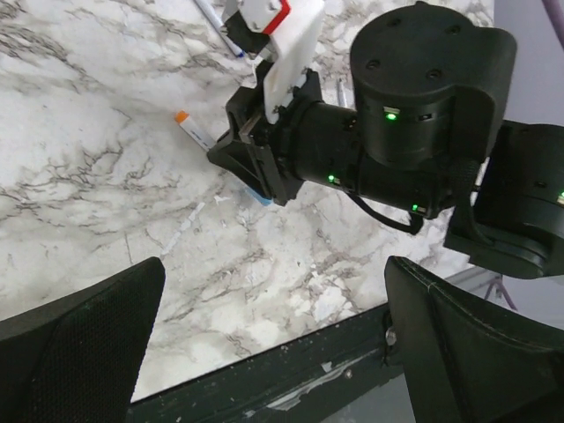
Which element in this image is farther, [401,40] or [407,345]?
[401,40]

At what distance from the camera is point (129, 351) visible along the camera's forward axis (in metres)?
0.12

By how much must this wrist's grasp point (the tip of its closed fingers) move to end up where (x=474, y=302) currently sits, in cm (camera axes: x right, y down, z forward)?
(5.1, 0.3, -5.5)

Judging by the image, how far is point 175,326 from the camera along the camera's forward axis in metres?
0.36

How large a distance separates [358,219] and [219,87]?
0.834 feet

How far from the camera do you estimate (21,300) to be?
0.934 ft

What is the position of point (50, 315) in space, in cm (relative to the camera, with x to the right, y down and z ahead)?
(-5.3, 2.4, 8.8)

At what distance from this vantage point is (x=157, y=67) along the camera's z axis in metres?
0.34

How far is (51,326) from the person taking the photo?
81mm

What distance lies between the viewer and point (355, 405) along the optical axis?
21.13 inches

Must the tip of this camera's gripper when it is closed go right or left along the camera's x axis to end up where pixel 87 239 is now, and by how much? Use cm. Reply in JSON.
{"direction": "left", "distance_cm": 15.3}

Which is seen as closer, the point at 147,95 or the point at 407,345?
the point at 407,345

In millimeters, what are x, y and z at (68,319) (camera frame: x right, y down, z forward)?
(-48, 24, 86)

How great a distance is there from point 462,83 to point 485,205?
0.08m

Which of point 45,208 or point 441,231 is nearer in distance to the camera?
point 45,208

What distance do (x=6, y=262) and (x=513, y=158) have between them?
0.34 metres

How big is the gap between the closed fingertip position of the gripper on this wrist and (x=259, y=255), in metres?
0.27

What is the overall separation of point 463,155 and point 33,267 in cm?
30.3

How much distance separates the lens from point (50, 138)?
290 millimetres

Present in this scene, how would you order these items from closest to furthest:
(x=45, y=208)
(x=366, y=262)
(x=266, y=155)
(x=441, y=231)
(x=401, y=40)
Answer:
(x=401, y=40), (x=266, y=155), (x=45, y=208), (x=366, y=262), (x=441, y=231)

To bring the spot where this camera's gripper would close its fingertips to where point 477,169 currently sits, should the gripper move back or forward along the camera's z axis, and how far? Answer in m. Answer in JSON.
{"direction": "forward", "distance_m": 0.041}

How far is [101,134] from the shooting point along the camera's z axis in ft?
1.02

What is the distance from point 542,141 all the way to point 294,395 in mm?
388

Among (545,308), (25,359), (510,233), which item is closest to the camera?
(25,359)

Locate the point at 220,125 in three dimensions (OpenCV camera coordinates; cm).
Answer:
(-6.0, -8.4, 37.8)

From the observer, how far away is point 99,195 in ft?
1.03

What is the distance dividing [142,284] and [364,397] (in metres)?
0.52
